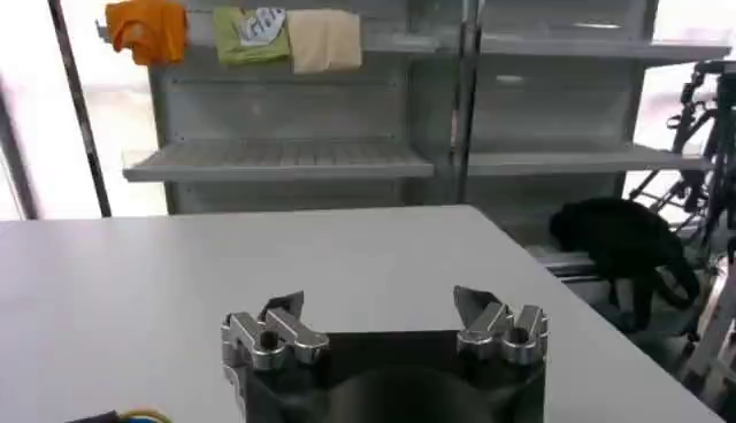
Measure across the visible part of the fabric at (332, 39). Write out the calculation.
Actual span ≈ 18.8 cm
Edge pixels: (290, 42), (360, 38)
Span in pixels = √((360 − 290)² + (42 − 38)²) = 70 px
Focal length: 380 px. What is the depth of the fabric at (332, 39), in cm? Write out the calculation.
Depth = focal length × actual span ÷ span in pixels = 380 × 18.8 ÷ 70 = 102.1 cm
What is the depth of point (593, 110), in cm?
160.1
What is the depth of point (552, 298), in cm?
40.2
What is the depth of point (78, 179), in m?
1.64
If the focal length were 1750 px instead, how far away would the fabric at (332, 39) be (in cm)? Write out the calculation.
Depth = focal length × actual span ÷ span in pixels = 1750 × 18.8 ÷ 70 = 470.0 cm
